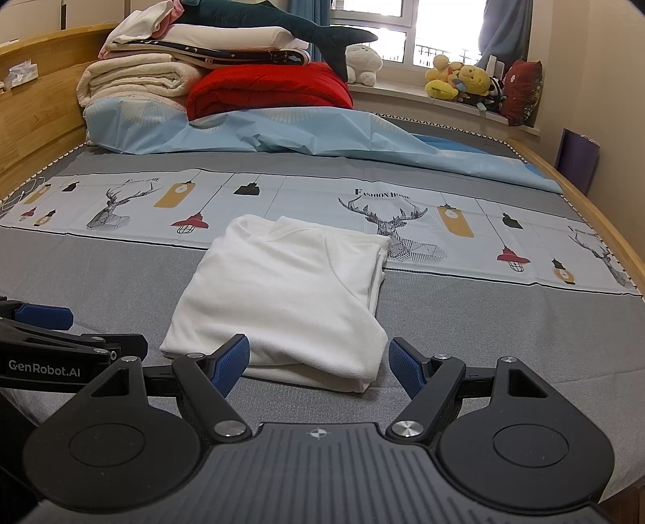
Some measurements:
* **depth of point (321,361):** 11.0in
* **measured depth of point (497,346):** 13.5in
* **sensor-to-point (271,172) distance:** 28.8in
* **point (389,337) z-depth:** 14.0in
* **point (74,147) z distance from camera:** 37.7in
* **depth reading for point (265,53):** 32.9in
